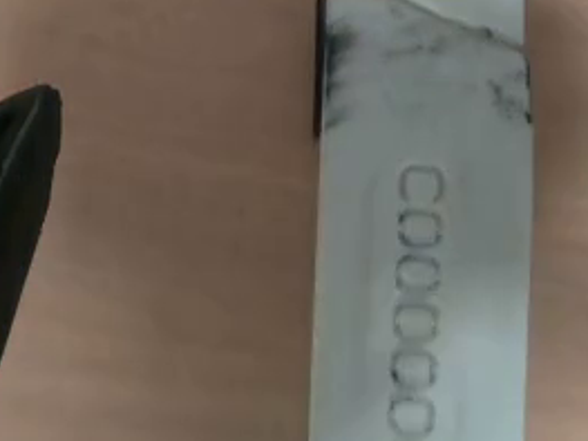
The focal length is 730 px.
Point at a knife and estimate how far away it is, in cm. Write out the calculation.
Location: (425, 92)
Edges: (318, 109), (530, 118)
Apparent size = √((530 − 318)² + (118 − 109)²) = 212 px
Real size ≈ 4.5 cm
Depth = focal length × real size ÷ apparent size = 730 × 4.5 ÷ 212 = 15.5 cm
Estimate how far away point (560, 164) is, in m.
0.162
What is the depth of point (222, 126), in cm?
16.2
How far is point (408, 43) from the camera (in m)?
0.153
